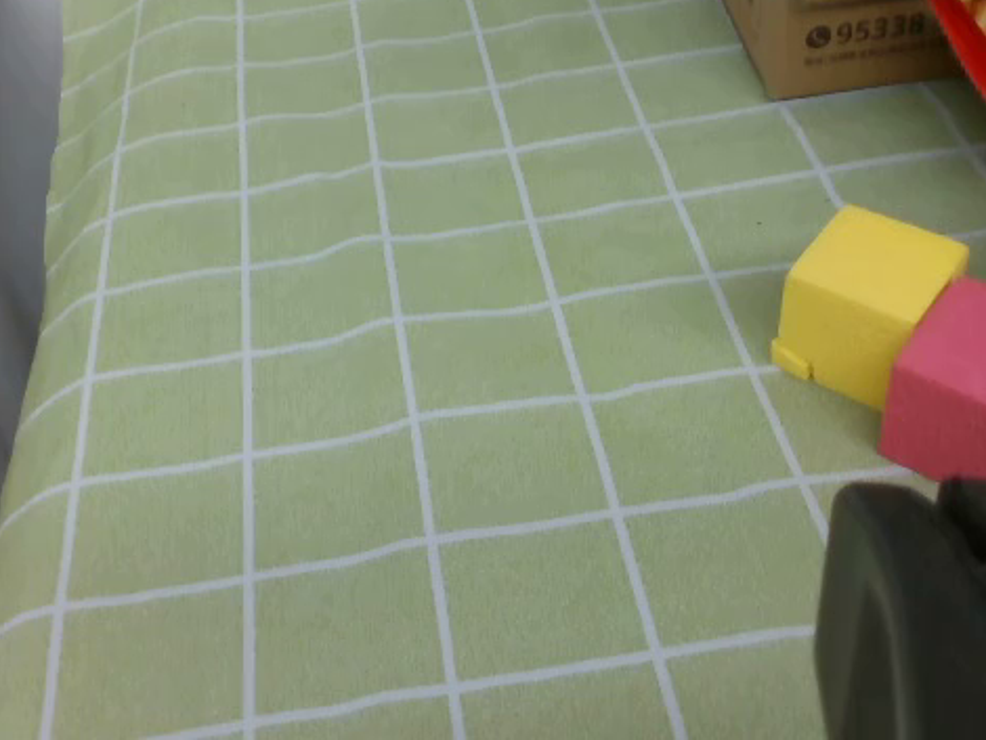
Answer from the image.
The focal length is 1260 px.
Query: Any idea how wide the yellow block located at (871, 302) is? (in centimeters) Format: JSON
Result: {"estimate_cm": 4}
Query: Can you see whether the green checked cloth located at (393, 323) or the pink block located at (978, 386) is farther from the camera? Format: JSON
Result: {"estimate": "green checked cloth"}
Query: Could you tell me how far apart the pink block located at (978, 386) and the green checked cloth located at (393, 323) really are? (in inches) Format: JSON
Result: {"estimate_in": 7}
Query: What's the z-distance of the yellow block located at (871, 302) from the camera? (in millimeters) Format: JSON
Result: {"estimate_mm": 334}
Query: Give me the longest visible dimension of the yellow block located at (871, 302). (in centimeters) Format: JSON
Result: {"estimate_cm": 5}
